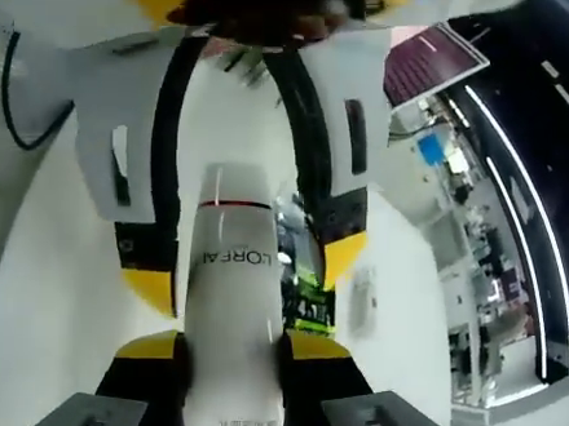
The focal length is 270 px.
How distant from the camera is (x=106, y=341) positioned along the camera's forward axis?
0.440 ft

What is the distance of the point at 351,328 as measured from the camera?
0.35 meters

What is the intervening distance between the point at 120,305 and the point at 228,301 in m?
0.10

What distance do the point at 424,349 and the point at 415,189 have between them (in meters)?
2.06

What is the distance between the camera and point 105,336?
13.5cm

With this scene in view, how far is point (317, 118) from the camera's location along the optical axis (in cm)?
8.3

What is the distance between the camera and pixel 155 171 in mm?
76

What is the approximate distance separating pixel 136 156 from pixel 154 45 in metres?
0.03

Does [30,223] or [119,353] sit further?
[30,223]

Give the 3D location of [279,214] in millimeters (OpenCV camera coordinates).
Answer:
(-5, 2, 324)

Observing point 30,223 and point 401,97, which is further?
point 401,97

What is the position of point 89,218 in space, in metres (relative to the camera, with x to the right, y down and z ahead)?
(-0.137, 0.004, 0.159)

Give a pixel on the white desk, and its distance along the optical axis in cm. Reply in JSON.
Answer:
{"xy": [40, 328], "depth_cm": 10.4}

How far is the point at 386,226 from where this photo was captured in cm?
62.9

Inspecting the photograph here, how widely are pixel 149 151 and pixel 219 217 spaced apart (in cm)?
6.8

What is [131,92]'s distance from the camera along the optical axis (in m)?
0.06

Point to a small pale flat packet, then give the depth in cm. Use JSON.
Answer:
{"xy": [362, 292], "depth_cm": 37.9}

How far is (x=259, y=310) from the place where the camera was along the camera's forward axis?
11.0 centimetres

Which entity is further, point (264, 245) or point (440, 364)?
point (440, 364)
